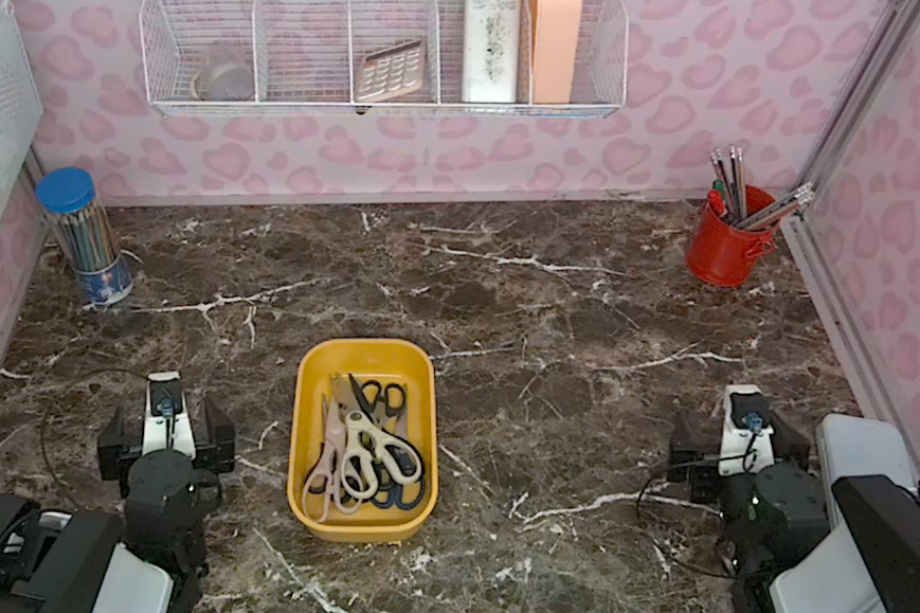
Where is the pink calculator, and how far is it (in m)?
(391, 71), 0.960 m
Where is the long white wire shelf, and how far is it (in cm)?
(285, 28), 102.0 cm
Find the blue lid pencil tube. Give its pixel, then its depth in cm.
(105, 274), 108.1 cm
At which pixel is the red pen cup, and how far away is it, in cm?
(722, 249), 110.7 cm
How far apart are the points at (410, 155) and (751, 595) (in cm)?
74.5
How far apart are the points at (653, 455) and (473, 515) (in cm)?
23.1
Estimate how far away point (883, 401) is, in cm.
104.3
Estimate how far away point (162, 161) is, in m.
1.219
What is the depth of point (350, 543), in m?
0.890
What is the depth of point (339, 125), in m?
1.174
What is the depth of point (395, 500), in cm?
91.9
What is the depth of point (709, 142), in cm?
120.3
